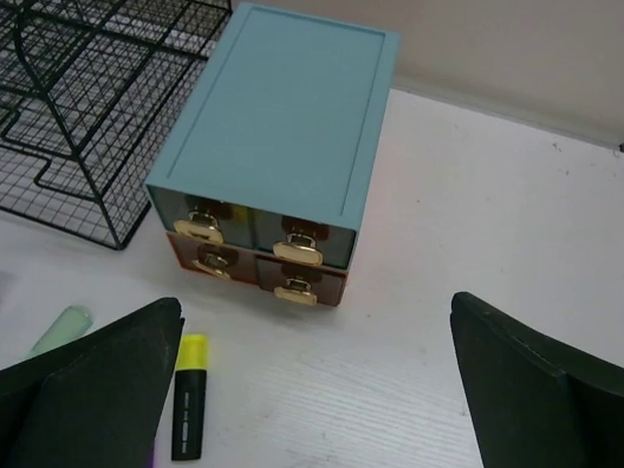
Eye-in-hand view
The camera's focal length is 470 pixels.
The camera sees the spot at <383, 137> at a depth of 58.1 cm.
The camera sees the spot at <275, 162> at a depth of 36.7 cm.
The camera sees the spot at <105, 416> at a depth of 10.1 cm.
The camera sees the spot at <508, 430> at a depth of 9.9 cm.
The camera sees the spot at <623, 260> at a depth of 50.6 cm.
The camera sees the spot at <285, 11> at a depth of 45.8 cm.
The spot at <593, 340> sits 45.6 cm from the camera.
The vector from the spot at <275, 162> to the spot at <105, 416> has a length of 28.3 cm.
